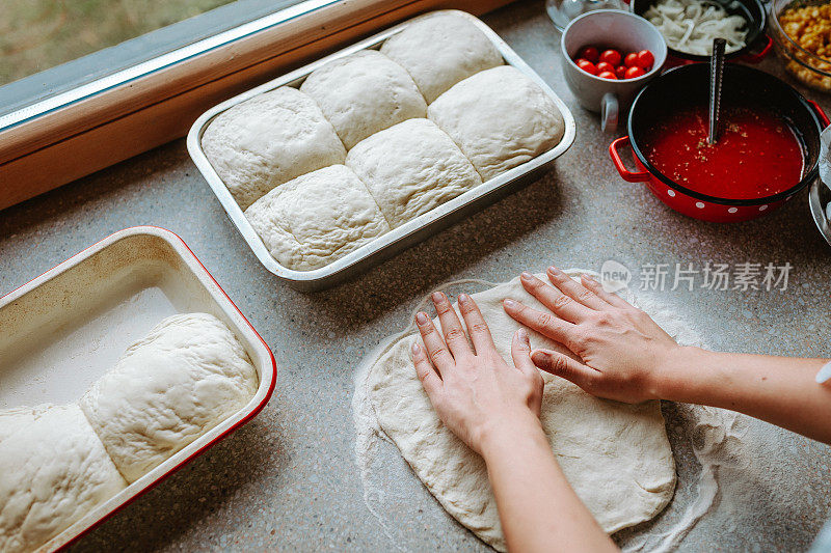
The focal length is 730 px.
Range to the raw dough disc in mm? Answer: 654 mm.
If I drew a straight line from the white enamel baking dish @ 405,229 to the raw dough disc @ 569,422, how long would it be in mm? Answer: 231 mm.
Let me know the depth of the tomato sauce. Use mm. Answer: 748 mm.
